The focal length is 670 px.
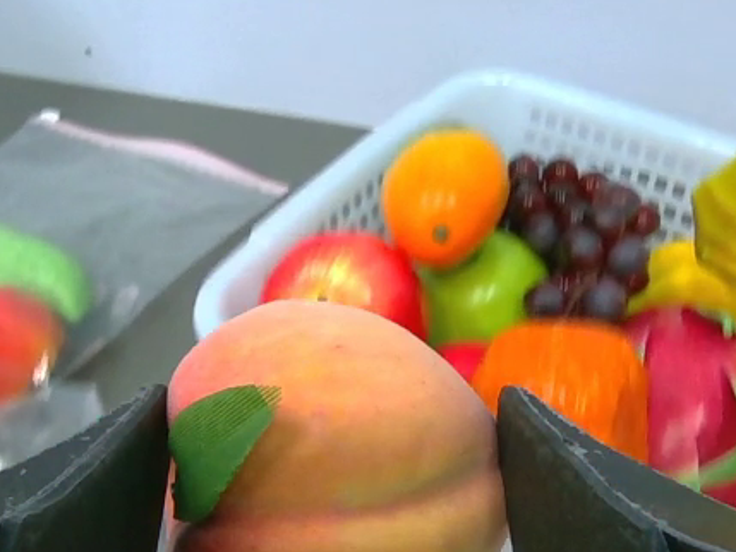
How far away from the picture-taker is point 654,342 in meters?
0.289

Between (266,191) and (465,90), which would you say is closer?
(465,90)

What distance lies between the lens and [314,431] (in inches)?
4.59

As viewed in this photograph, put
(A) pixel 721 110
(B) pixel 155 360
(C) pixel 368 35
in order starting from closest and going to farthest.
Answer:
(B) pixel 155 360, (A) pixel 721 110, (C) pixel 368 35

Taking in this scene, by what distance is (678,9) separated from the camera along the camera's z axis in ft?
1.411

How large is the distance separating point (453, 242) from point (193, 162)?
0.995 feet

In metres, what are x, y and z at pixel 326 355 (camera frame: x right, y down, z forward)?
(-0.008, 0.015, 0.127)

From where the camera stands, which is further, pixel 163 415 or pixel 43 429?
pixel 43 429

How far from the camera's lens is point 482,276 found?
1.113 ft

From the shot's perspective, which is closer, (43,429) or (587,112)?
(43,429)

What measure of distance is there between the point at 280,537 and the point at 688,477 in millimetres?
195

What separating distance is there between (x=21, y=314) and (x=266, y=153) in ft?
0.810

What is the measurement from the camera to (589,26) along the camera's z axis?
456mm

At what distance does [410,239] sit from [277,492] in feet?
0.700

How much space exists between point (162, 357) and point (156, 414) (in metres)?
0.306

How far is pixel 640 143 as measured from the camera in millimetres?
386

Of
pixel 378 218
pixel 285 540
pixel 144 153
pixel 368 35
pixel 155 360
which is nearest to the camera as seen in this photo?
pixel 285 540

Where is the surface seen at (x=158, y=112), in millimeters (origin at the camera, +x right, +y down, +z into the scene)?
(-188, -146, 606)

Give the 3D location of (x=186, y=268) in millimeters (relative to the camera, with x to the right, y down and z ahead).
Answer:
(-120, -5, 443)

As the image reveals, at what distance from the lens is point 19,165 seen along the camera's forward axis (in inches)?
21.49

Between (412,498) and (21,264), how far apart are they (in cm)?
37.5

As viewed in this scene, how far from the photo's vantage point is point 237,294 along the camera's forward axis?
1.037 feet

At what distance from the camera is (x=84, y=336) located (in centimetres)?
40.1
